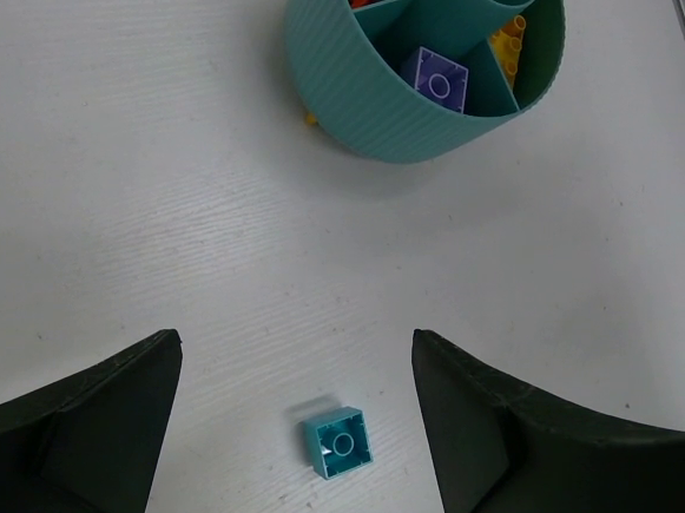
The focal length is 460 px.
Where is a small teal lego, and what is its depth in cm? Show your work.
Position in the image: (335, 435)
Opposite edges: (329, 413), (347, 470)
Span in the image = √((347 − 329)² + (470 − 413)²) = 60 px
Actual span ≈ 3.5 cm
Depth = focal length × actual span ÷ span in the image = 460 × 3.5 ÷ 60 = 26.8 cm
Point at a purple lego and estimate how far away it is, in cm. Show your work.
Position in the image: (437, 77)
Opposite edges: (405, 62), (465, 92)
Span in the image = √((465 − 405)² + (92 − 62)²) = 67 px
Actual span ≈ 3.6 cm
Depth = focal length × actual span ÷ span in the image = 460 × 3.6 ÷ 67 = 24.7 cm
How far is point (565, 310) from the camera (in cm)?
37.5
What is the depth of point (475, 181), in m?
0.35
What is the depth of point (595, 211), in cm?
40.0
